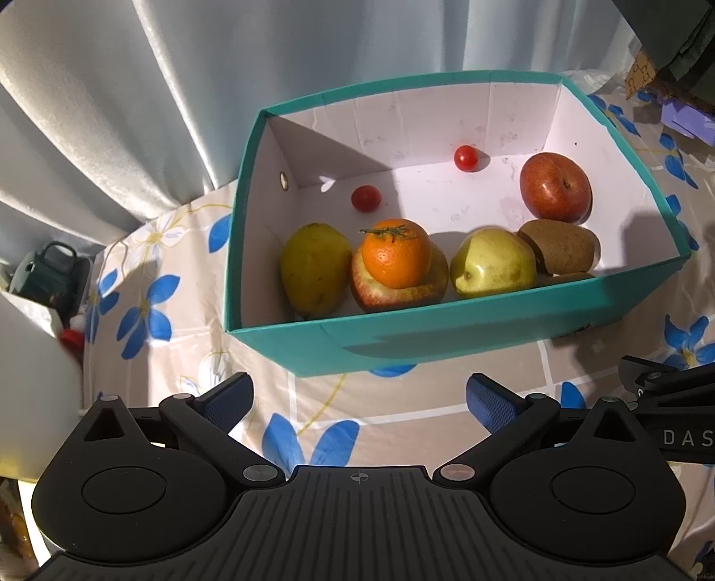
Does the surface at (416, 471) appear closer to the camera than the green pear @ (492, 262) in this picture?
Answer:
yes
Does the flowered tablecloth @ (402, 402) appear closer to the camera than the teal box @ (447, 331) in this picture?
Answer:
no
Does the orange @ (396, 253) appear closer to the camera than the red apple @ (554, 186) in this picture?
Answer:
yes
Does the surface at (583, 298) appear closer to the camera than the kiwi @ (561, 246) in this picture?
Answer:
yes
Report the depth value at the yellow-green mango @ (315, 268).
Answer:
around 23.3 cm
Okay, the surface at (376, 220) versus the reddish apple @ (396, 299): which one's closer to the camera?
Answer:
the reddish apple @ (396, 299)
